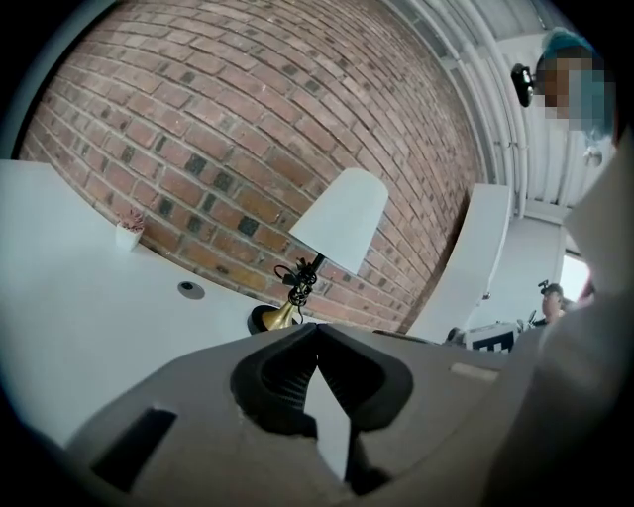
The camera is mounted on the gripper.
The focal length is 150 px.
Operator: Along the viewing direction, how far away is point column 365, row 338 in centimetres? Leave out the unit.
Robot: 7.9
Operator: Between point column 190, row 179 and point column 189, row 334, which is nearer the lens?
Robot: point column 189, row 334
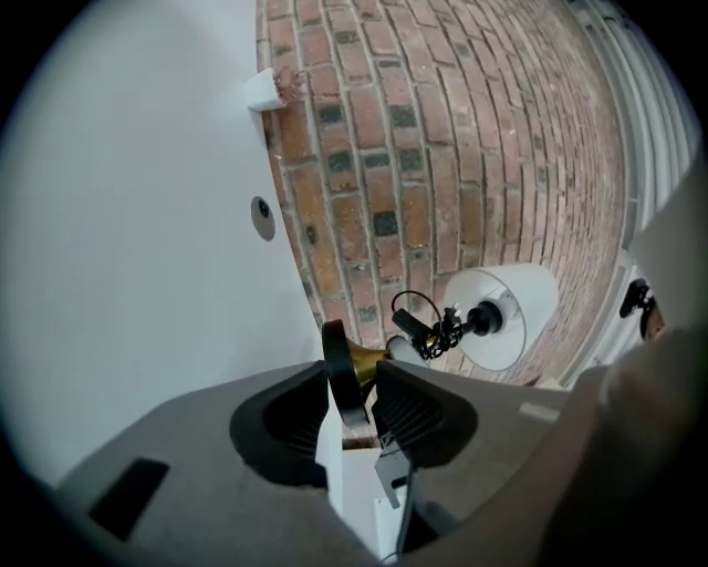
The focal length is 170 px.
Operator: Along the viewing direction, how far away is point column 420, row 320 in centimetres? Leave out the unit.
Robot: 36.4
Operator: Between point column 363, row 225 and point column 239, row 179, which is nearer the lens?
Robot: point column 239, row 179
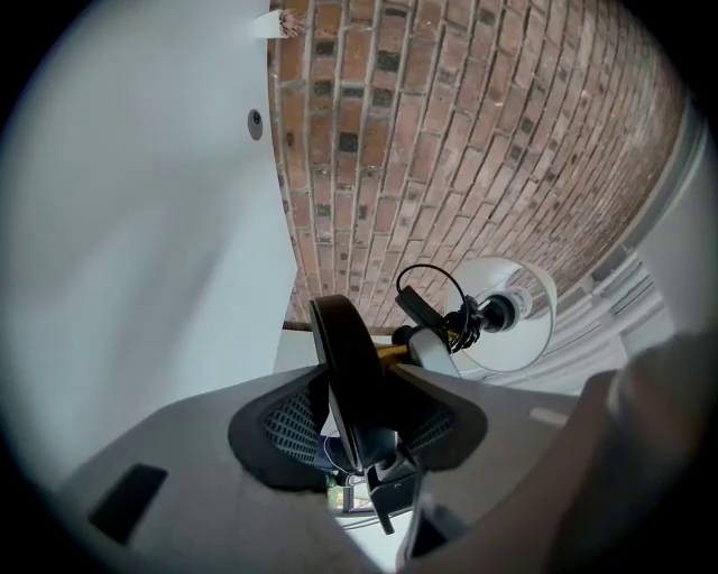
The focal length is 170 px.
Operator: Along the viewing direction, how far away is point column 423, row 290 in centimetres? Leave out the unit.
Robot: 75.4
Operator: Between point column 353, row 262 and point column 230, row 156, which is nearer the lens?
Robot: point column 230, row 156
